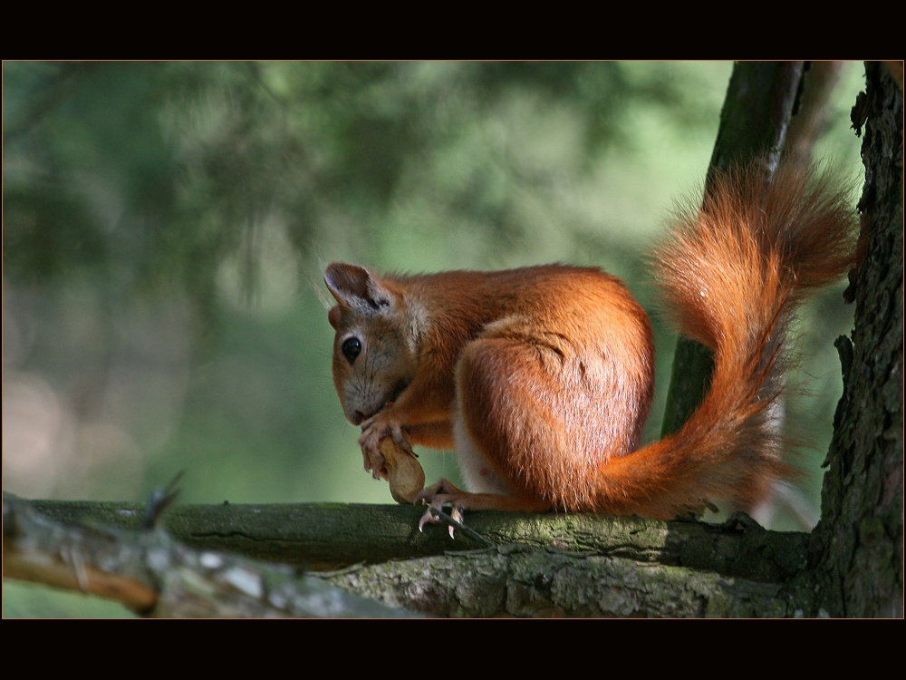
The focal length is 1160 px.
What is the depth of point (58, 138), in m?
0.67
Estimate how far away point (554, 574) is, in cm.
49.8
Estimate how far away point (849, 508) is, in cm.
47.3
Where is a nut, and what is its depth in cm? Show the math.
Position in the image: (402, 471)
Edges: (388, 437), (413, 500)
Apparent span = sqrt((413 - 388)^2 + (500 - 437)^2) = 68 px
Actual span: about 3.3 cm
Distance = focal length * actual span / apparent span = 1160 * 3.3 / 68 = 56.3 cm
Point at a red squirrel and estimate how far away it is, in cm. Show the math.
Position in the image: (592, 360)
Edges: (350, 422), (846, 269)
Apparent span = sqrt((846 - 350)^2 + (422 - 269)^2) = 519 px
Actual span: about 24.8 cm
Distance = focal length * actual span / apparent span = 1160 * 24.8 / 519 = 55.4 cm
